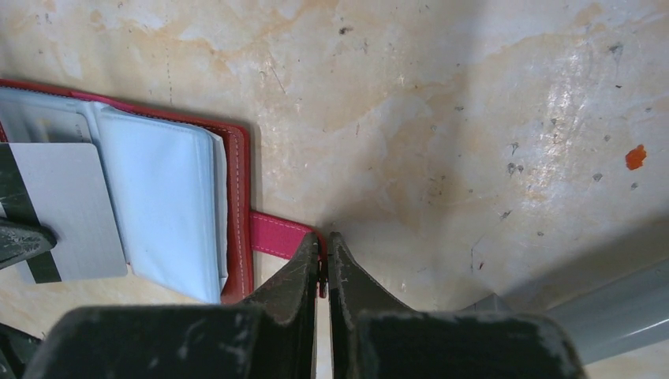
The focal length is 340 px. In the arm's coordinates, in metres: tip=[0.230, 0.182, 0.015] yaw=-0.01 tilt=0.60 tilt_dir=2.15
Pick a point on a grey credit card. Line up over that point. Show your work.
Grey credit card: at (54, 195)
Spot straight below the gripper: (328, 235)
Offset right in the picture ≈ -0.143 m
Offset up in the picture ≈ 0.006 m
Picture right, in the arm's axes = (cos(yaw), sin(yaw)) = (cos(-0.01), sin(-0.01)) = (1.000, -0.010)
Picture up, in the arm's axes = (-sin(yaw), cos(yaw)) = (0.010, 1.000)
Move = offset right * picture right + offset up * picture up = -0.143 * (1.000, -0.010) + 0.006 * (0.010, 1.000) = (-0.143, 0.007) m
Goal = tip + move = (0.230, 0.182) + (-0.143, 0.007) = (0.087, 0.189) m
Distance to move = sqrt((-0.143)^2 + 0.007^2) = 0.143 m
Lined up before the move (within 0.02 m)? 0.143 >= 0.02, so no
